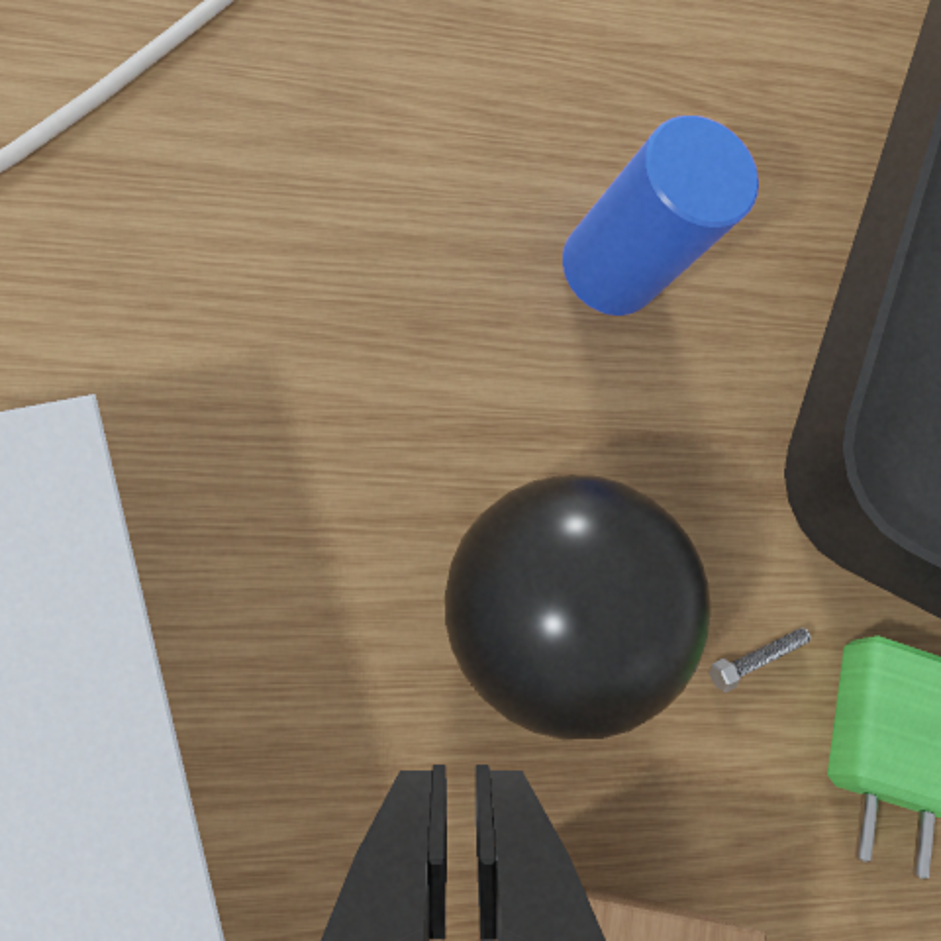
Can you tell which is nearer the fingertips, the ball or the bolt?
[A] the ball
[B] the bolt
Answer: [A] the ball
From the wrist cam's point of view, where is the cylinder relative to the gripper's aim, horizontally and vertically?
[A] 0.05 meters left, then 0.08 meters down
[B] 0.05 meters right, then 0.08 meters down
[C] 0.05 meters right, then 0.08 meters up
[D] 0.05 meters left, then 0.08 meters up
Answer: [C] 0.05 meters right, then 0.08 meters up
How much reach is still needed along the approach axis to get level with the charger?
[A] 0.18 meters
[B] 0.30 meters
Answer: [A] 0.18 meters
